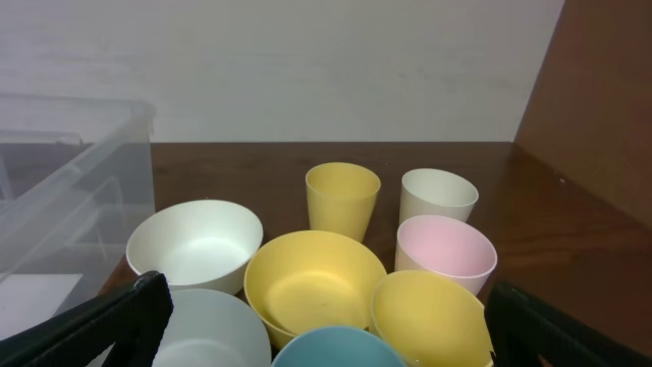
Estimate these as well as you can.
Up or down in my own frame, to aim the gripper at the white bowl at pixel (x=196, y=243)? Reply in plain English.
To aim directly at the white bowl at pixel (x=196, y=243), the end effector must shift, in its own frame, down.
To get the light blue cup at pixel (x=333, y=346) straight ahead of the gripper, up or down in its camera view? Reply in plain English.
To point right at the light blue cup at pixel (x=333, y=346), the image-frame shift for the gripper is down.
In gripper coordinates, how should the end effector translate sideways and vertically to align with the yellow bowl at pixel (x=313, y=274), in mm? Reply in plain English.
To center the yellow bowl at pixel (x=313, y=274) on the tool axis, the gripper moves 11 mm to the left and 152 mm down.
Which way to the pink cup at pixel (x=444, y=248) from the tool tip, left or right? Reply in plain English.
The pink cup at pixel (x=444, y=248) lies to the gripper's right.
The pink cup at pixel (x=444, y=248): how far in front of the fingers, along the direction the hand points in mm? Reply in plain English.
Ignoring sideways offset, the pink cup at pixel (x=444, y=248) is ahead of the fingertips along the gripper's axis by 183 mm.
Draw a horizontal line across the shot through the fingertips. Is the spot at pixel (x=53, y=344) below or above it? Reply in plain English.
The spot at pixel (x=53, y=344) appears below the fingertips in the shot.
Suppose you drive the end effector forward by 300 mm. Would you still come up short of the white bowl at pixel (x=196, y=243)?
No
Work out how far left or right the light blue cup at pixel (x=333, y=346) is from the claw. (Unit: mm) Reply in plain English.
With respect to the gripper tips, the lateral displacement of the light blue cup at pixel (x=333, y=346) is 6 mm to the right.
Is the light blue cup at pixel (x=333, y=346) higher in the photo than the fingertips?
No.
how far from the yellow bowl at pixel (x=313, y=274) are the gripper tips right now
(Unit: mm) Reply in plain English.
Distance from the claw tips to the yellow bowl at pixel (x=313, y=274) is estimated at 246 mm.
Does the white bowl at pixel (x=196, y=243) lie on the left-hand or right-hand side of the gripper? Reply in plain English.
To reach the white bowl at pixel (x=196, y=243), the hand has to go left.
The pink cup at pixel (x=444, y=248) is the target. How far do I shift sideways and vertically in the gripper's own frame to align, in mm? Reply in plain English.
To line the gripper up with the pink cup at pixel (x=444, y=248) in its own frame, it should move 112 mm to the right and 112 mm down.
